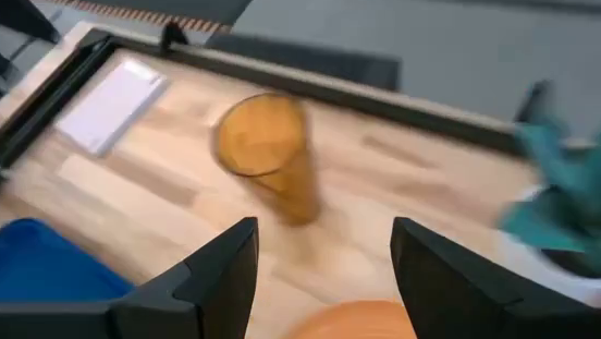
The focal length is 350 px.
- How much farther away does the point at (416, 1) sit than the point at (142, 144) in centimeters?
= 129.5
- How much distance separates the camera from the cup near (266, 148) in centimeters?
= 35.3
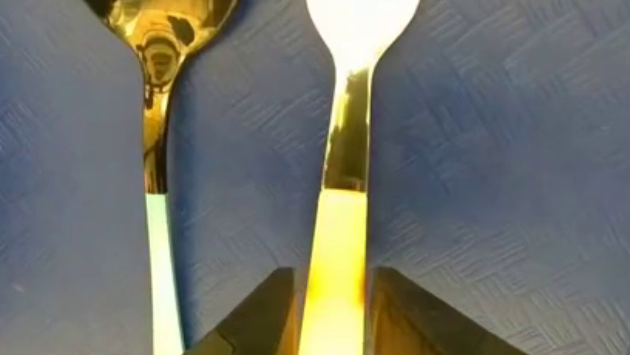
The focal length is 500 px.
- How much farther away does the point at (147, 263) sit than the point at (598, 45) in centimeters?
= 2.6
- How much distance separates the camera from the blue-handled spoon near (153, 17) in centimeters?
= 10.3
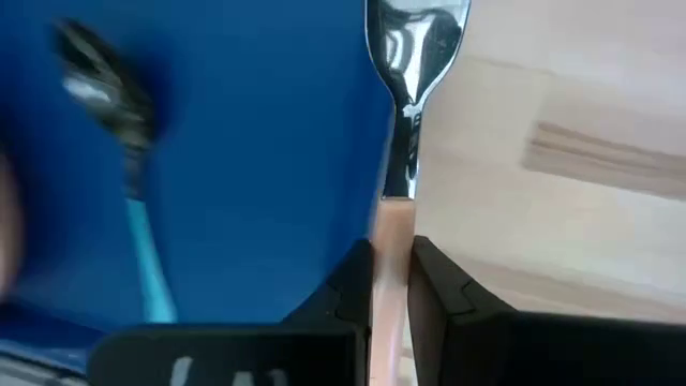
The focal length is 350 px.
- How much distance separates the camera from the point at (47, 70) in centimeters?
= 18.3
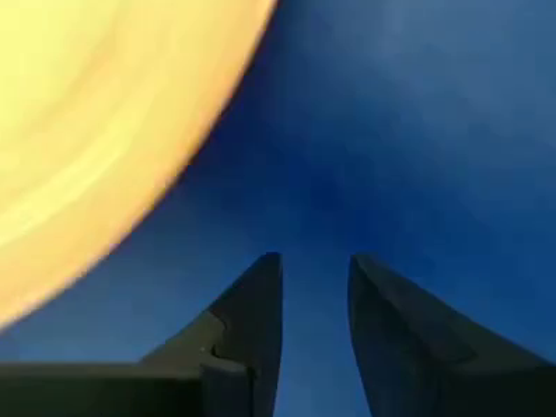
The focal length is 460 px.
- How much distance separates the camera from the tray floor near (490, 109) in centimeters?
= 11.8
